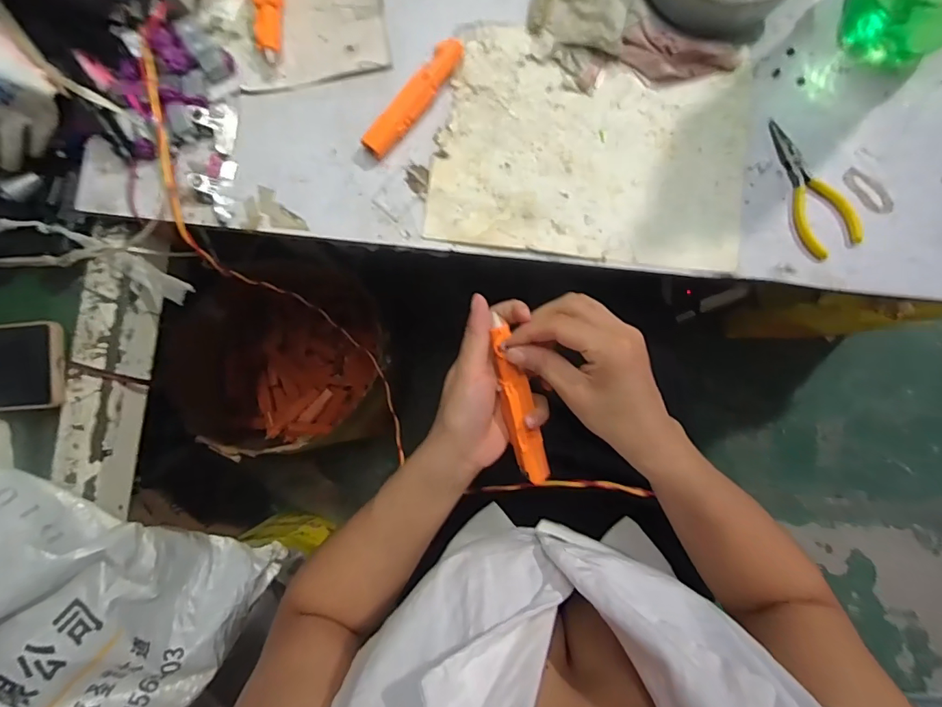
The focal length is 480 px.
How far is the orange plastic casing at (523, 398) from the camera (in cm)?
34.9
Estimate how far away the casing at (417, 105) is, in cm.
43.4
